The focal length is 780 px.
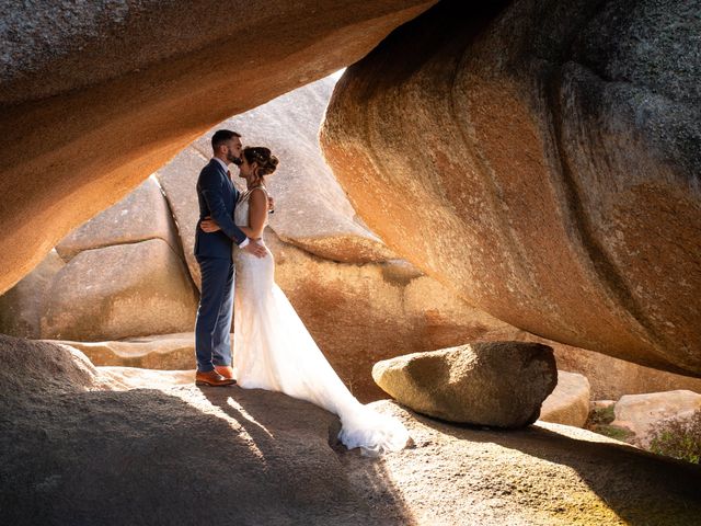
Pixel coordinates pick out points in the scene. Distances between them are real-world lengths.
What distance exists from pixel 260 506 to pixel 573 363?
6.71m

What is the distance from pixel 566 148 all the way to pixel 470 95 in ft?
1.91

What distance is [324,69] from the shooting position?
4.52m

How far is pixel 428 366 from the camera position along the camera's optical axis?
18.1ft

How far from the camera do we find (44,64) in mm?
2674

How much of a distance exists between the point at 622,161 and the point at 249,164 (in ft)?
8.91

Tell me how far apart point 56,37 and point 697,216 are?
2489 millimetres

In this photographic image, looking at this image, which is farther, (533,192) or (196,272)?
(196,272)

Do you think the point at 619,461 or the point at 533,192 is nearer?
the point at 533,192

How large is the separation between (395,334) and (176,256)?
2.97 metres

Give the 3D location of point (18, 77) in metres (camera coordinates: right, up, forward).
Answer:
(-1.12, 0.63, 2.65)

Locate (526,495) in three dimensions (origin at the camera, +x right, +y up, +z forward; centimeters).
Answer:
(93, -123, 412)

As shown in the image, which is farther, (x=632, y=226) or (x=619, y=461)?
(x=619, y=461)

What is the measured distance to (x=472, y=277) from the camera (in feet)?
15.4

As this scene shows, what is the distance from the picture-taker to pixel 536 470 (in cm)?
443

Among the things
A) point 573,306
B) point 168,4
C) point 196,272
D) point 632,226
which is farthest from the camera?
point 196,272

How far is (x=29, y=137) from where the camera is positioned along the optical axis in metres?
3.12

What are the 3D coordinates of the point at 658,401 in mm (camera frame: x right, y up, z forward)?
(3204, -1440, 8133)

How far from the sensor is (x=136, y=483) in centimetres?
366

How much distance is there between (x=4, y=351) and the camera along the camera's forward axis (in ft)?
15.3

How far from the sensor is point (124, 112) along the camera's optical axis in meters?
3.48

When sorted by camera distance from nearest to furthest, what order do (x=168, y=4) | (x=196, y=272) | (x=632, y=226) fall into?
(x=168, y=4)
(x=632, y=226)
(x=196, y=272)

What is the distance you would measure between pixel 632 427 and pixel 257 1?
6290mm
